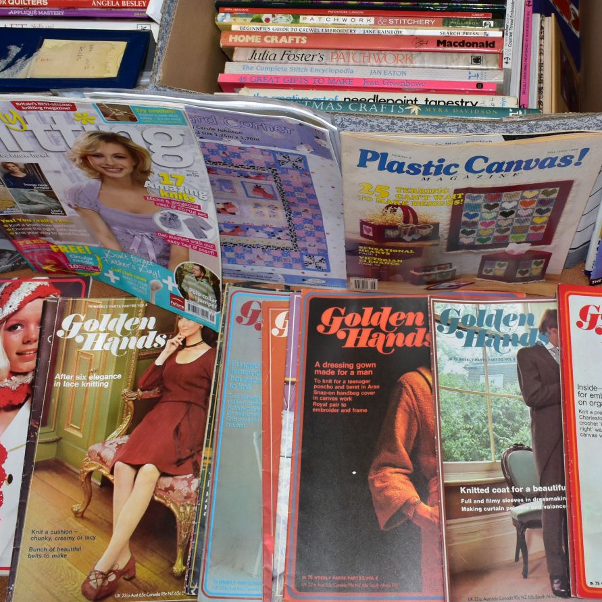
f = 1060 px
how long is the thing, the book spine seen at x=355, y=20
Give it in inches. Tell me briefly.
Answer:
Lengthwise, the book spine seen at x=355, y=20 comes in at around 10.4 inches.
